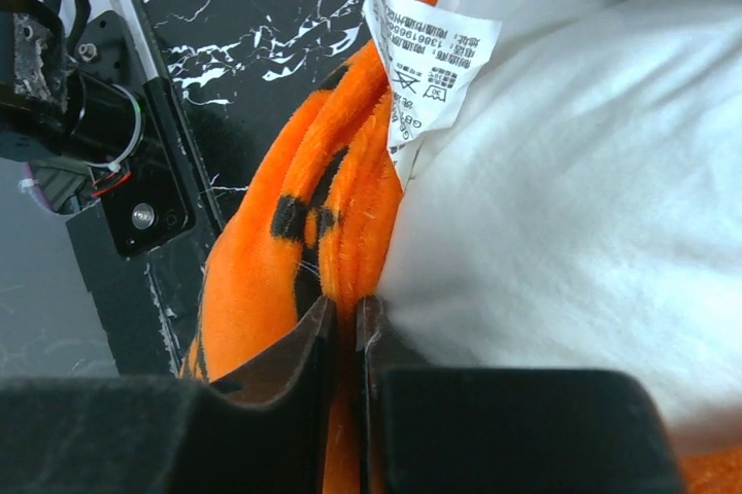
### Listing them left to right as the camera sees them, which should I name first, the white fabric tag at pixel (436, 43) or the orange plush at pixel (299, 249)? Format: JSON
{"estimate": "the orange plush"}

### Sorting the image centre and the white pillow fabric at pixel (597, 249) by x ascending, which comes first, the centre or the object? Format: JSON
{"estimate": "the centre"}

### Reading the picture as a north-up map, is the orange plush at pixel (299, 249) further south than the white fabric tag at pixel (436, 43)? Format: JSON
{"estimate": "yes"}

### From which side should air be blown at the white pillow fabric at pixel (597, 249) to move it away from the photo's middle, right or left? Format: JSON
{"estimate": "left"}

